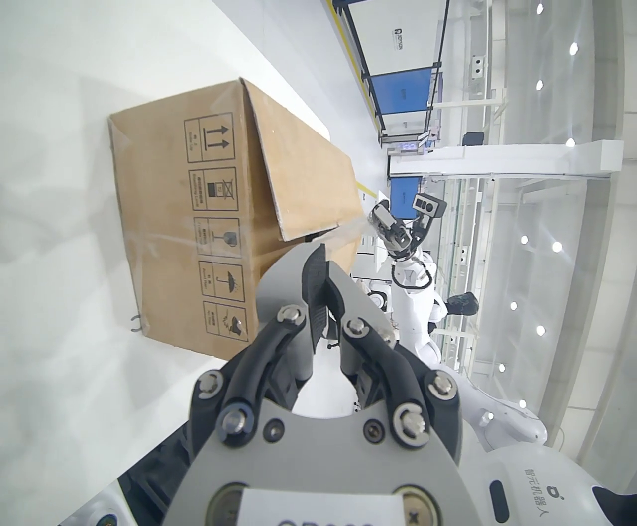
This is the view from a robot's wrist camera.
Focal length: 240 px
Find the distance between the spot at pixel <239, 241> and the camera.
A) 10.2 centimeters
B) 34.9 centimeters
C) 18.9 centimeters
C) 18.9 centimeters
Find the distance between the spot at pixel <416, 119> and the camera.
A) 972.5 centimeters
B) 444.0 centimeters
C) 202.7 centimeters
B) 444.0 centimeters
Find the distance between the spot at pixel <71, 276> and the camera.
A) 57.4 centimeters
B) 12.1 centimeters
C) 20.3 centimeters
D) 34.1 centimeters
C) 20.3 centimeters
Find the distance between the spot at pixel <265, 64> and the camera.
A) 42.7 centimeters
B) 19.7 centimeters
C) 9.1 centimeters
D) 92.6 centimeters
A) 42.7 centimeters
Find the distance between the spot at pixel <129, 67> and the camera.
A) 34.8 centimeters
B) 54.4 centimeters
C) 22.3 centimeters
C) 22.3 centimeters
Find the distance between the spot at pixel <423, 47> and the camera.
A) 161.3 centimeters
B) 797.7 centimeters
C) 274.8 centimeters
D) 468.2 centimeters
C) 274.8 centimeters
